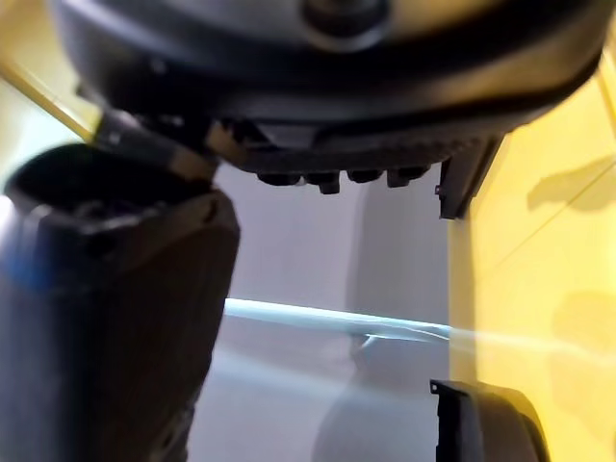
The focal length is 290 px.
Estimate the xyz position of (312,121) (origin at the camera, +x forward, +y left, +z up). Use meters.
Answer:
(0.079, 0.001, 0.031)

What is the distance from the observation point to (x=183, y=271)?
0.075 metres

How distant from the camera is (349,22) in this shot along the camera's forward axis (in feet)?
0.201

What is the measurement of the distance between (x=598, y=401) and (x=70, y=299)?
0.791 feet

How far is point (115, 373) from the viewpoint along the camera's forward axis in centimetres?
6.6

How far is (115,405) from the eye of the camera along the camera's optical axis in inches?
2.70

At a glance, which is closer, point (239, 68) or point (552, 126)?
point (239, 68)

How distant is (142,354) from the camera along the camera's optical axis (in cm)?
7.2

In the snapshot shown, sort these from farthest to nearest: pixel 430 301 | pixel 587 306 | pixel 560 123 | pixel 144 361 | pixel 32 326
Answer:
1. pixel 430 301
2. pixel 560 123
3. pixel 587 306
4. pixel 144 361
5. pixel 32 326

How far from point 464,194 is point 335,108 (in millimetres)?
433

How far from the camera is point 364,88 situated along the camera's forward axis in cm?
7.0

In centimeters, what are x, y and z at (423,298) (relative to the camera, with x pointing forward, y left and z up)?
(88.2, -33.2, -18.8)

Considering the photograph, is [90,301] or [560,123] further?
[560,123]

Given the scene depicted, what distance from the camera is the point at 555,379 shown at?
7.52 inches

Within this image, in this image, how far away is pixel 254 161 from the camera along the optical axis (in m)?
0.077

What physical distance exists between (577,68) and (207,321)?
115 mm

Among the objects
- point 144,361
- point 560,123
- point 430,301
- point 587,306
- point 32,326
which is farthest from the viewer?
point 430,301

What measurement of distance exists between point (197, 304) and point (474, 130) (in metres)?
0.090

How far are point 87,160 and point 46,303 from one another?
42 millimetres

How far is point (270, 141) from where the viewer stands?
0.069 meters

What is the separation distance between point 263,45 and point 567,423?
0.250m

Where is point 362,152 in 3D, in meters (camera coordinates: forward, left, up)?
(0.066, -0.011, 0.019)
